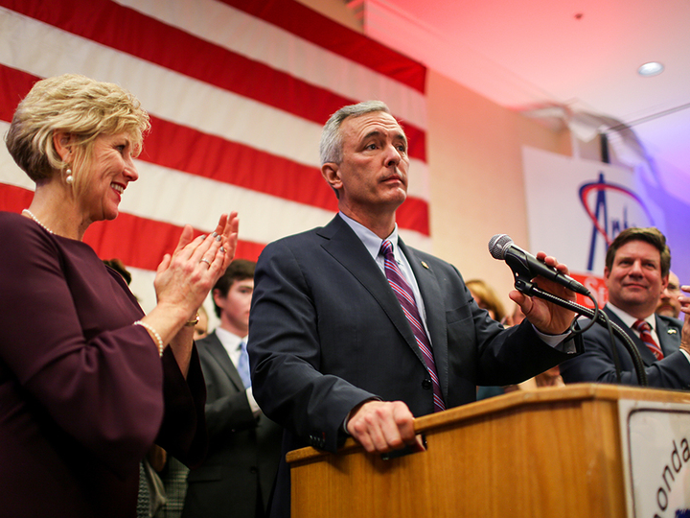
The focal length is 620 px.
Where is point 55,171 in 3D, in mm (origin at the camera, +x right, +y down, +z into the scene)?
(-606, -183, 1309)

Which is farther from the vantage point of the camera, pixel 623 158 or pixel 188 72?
pixel 623 158

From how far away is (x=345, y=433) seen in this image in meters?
1.18

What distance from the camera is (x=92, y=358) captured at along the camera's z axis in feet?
3.43

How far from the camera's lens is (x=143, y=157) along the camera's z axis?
3053mm

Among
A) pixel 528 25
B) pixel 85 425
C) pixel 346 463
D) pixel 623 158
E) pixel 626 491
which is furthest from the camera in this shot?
pixel 623 158

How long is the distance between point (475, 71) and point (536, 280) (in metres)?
3.94

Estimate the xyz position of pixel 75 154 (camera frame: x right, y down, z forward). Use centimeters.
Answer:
(-57, -22, 131)

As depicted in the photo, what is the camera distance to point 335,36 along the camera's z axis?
13.1ft

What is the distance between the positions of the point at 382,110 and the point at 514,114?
402 centimetres

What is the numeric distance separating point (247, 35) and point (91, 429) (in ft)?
9.80

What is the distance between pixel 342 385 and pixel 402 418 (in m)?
0.21

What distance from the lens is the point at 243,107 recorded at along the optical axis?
137 inches

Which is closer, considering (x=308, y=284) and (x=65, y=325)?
(x=65, y=325)

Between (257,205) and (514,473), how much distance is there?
2.70 meters

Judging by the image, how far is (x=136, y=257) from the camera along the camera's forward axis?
2924mm

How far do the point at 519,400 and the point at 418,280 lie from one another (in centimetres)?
85

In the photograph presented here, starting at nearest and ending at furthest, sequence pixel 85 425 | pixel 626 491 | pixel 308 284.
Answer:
pixel 626 491, pixel 85 425, pixel 308 284

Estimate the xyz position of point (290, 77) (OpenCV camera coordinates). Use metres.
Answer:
(-0.32, -1.08, 3.72)

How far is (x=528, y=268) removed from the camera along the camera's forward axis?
1.36 m

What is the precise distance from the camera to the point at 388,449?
1070 millimetres

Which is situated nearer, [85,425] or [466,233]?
[85,425]

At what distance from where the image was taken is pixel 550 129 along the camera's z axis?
5.97 m
